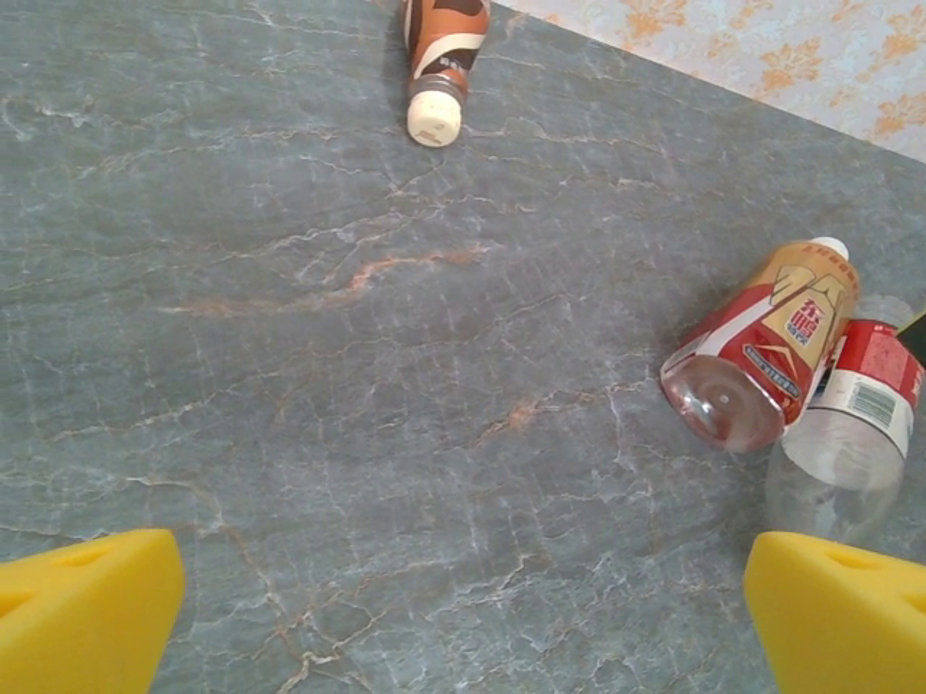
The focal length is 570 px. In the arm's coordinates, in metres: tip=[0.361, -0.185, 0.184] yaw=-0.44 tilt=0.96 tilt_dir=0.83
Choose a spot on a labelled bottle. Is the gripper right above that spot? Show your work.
Labelled bottle: at (741, 379)
Spot straight below the gripper: (310, 598)
Offset right in the image ≈ 0.202 m
Offset up in the image ≈ 0.106 m
Image right, in the arm's axes = (cos(yaw), sin(yaw)) = (cos(-0.44), sin(-0.44)) = (0.905, -0.426)
Image up, in the arm's axes = (-sin(yaw), cos(yaw)) = (0.426, 0.905)
Move = offset right × image right + offset up × image up = 0.202 × (0.905, -0.426) + 0.106 × (0.426, 0.905) = (0.228, 0.010) m
Goal = tip + move = (0.361, -0.185) + (0.228, 0.010) = (0.589, -0.175) m
Length of the move = √(0.228² + 0.010²) = 0.228 m
Lined up (within 0.02 m)? 0.228 ≥ 0.02, so no
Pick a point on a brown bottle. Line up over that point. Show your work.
Brown bottle: at (444, 29)
Spot straight below the gripper: (310, 598)
Offset right in the image ≈ 0.038 m
Offset up in the image ≈ 0.318 m
Image right, in the arm's axes = (cos(yaw), sin(yaw)) = (cos(-0.44), sin(-0.44)) = (0.905, -0.426)
Image up, in the arm's axes = (-sin(yaw), cos(yaw)) = (0.426, 0.905)
Move = offset right × image right + offset up × image up = 0.038 × (0.905, -0.426) + 0.318 × (0.426, 0.905) = (0.170, 0.272) m
Goal = tip + move = (0.361, -0.185) + (0.170, 0.272) = (0.531, 0.087) m
Length of the move = √(0.170² + 0.272²) = 0.321 m
Lined up before moving (within 0.02 m)? 0.321 ≥ 0.02, so no
